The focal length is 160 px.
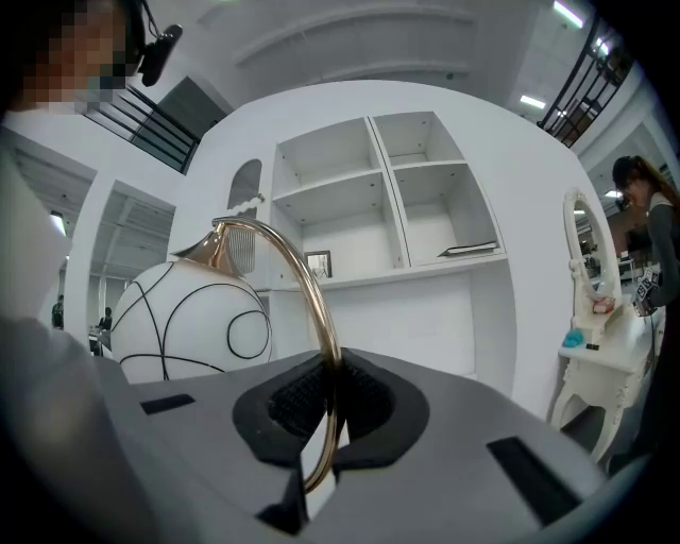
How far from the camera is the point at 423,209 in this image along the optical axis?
62.8cm

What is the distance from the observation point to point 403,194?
0.57m

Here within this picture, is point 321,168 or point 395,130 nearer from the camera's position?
point 395,130

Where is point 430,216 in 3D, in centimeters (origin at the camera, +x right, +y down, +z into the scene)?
(39.4, -22.8, 61.5)

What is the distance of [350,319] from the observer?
2.129ft

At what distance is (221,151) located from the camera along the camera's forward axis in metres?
1.23

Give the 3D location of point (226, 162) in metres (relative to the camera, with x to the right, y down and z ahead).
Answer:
(-1.027, -0.983, 1.129)

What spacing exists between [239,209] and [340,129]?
0.54 metres

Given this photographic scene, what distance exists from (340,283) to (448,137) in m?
0.66

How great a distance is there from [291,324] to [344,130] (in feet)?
2.70

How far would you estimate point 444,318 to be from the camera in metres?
0.55

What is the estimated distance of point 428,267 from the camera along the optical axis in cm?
37.2

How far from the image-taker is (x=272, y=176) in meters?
0.55

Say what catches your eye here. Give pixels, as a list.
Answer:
- shade (191,318)

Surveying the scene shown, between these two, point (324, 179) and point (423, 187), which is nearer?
point (423, 187)

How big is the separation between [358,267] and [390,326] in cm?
27.6

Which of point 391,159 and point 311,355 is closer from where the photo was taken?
point 311,355

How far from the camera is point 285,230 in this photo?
0.60m
